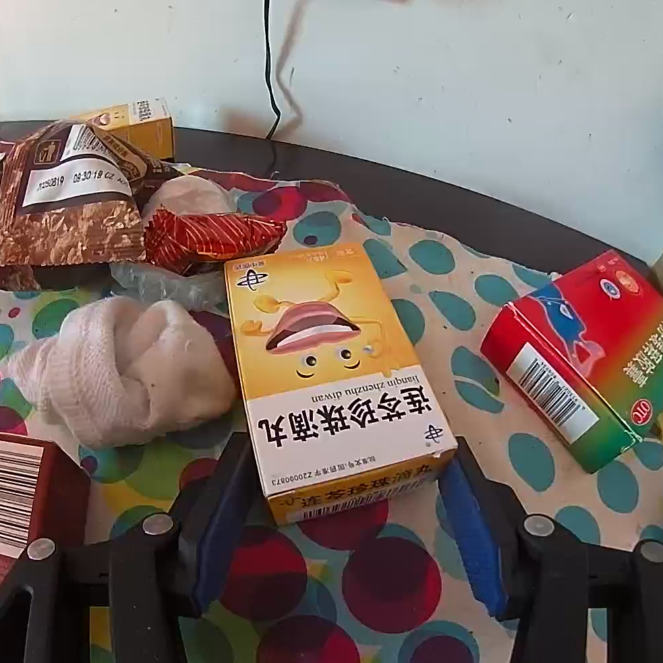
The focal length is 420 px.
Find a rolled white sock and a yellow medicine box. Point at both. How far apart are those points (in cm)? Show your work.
Rolled white sock: at (126, 369), depth: about 10.1 cm
Yellow medicine box: at (332, 377), depth: about 11.4 cm
Offset across the image: about 5.6 cm
Depth offset = 11.4 - 10.1 = 1.3 cm
Total distance = sqrt(offset across the image^2 + depth offset^2) = sqrt(5.6^2 + 1.3^2) = 5.7 cm
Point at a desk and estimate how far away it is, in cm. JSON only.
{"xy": [473, 210], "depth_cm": 24.6}
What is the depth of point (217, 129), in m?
0.275
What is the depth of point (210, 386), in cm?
11.7
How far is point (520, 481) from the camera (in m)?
0.133
